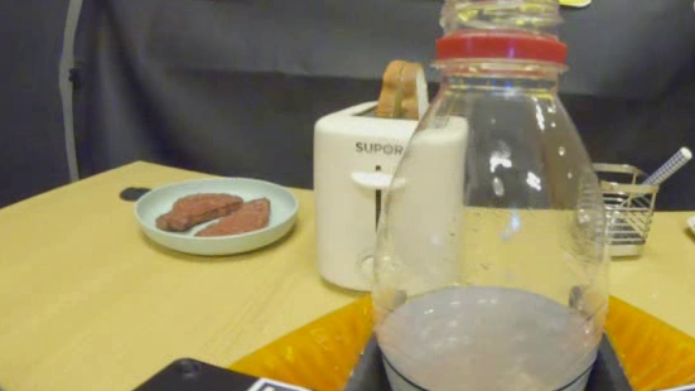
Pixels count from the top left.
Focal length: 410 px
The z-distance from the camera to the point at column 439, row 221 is 3.3 inches.
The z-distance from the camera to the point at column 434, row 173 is 3.3 inches.
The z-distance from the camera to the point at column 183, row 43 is 28.2 inches.
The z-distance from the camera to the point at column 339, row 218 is 12.7 inches.
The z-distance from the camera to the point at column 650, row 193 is 13.7 inches.
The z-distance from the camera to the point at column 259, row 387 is 3.2 inches.
